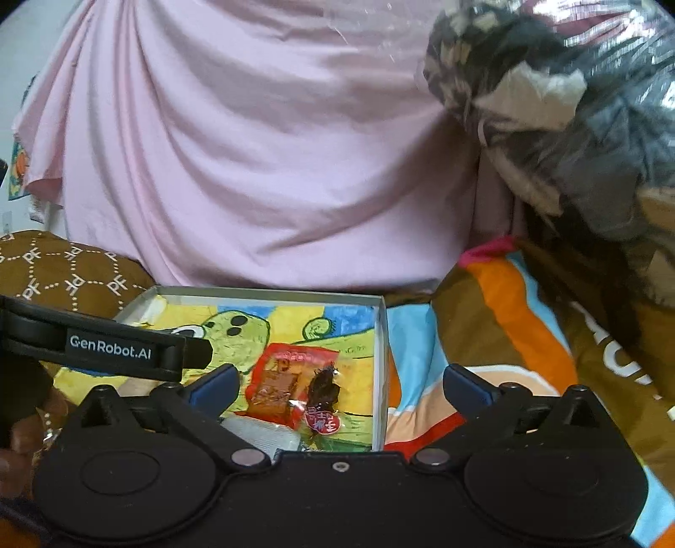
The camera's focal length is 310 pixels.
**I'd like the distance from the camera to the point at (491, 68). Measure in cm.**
22.0 centimeters.

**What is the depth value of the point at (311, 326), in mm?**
392 millimeters.

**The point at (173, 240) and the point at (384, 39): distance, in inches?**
18.7 inches.

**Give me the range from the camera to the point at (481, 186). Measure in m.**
0.459 meters.

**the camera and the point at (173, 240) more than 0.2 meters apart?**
Yes.

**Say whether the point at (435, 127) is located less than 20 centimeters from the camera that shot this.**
No.

